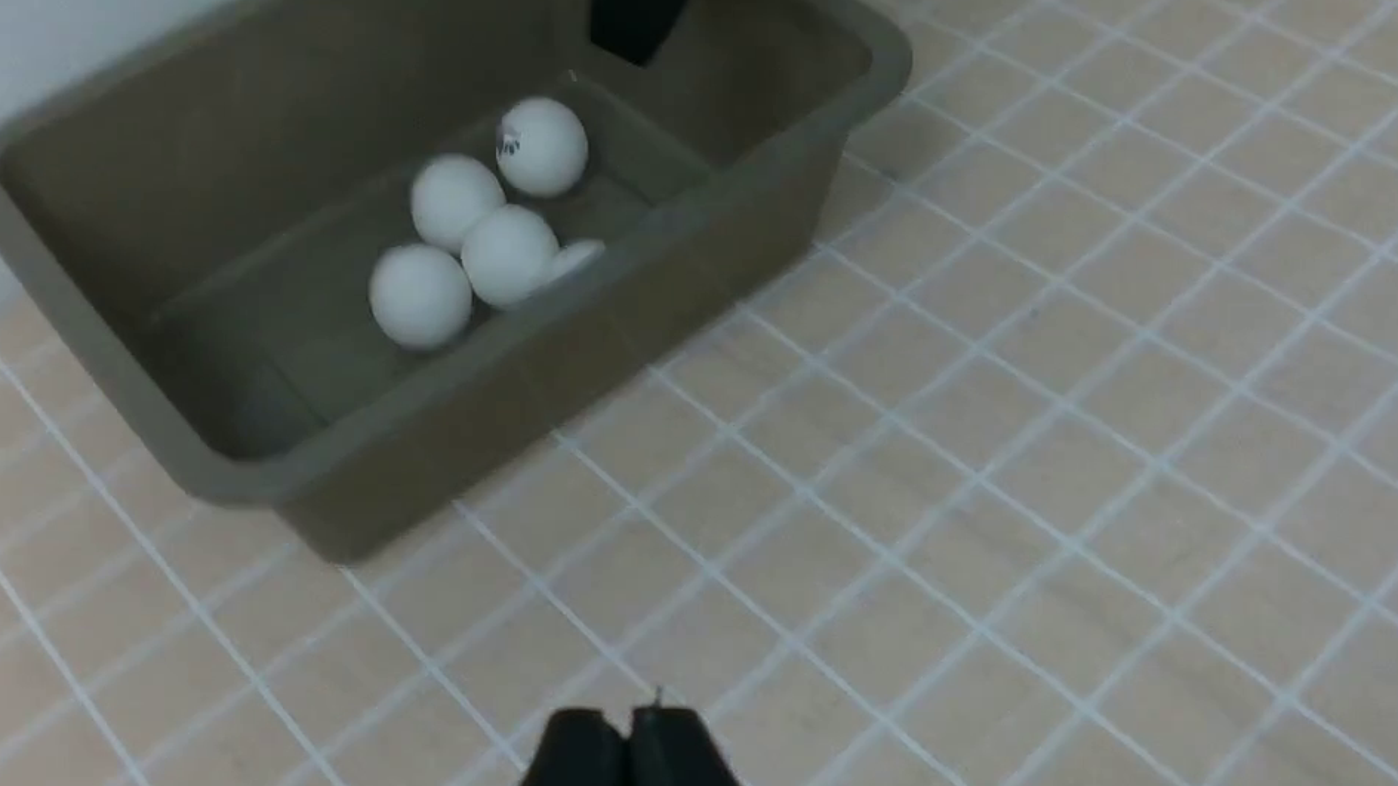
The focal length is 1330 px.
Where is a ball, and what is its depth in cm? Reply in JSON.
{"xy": [541, 132], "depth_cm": 56.5}
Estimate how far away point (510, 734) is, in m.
0.44
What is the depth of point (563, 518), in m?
0.49
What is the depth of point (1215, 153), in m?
0.57
